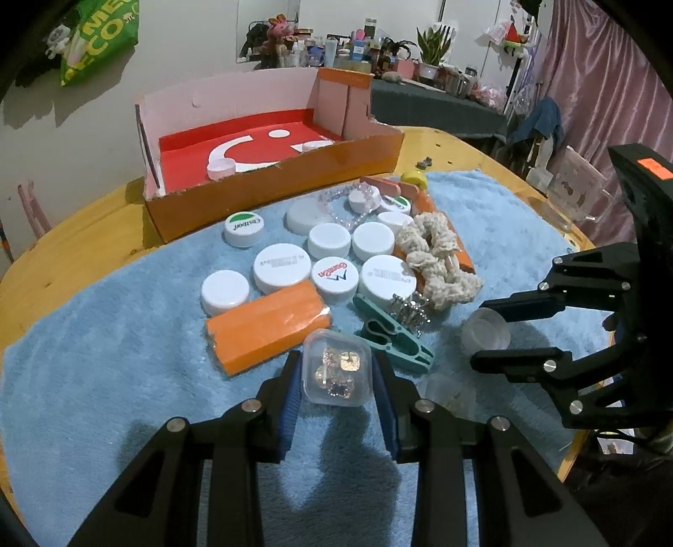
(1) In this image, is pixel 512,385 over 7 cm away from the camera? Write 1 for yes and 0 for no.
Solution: 1
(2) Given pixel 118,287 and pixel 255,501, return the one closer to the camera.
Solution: Pixel 255,501.
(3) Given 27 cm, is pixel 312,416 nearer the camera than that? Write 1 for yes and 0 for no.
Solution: 1
